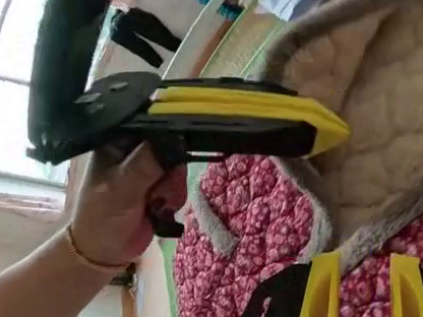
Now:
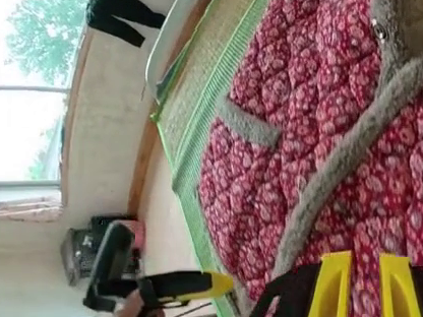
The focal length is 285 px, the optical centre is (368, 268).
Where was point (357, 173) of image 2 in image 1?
hidden
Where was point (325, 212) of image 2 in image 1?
out of view
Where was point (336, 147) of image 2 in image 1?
hidden
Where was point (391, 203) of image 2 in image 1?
out of view
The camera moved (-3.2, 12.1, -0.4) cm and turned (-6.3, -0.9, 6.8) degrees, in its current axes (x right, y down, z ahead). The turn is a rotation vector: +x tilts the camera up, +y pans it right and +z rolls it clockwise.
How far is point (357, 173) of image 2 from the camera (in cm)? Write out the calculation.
Match in image 1: hidden, so can't triangulate
Depth by eye ≈ 26.5 cm
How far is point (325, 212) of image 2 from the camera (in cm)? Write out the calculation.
Match in image 1: out of view, so can't triangulate
Depth by eye ≈ 28.9 cm
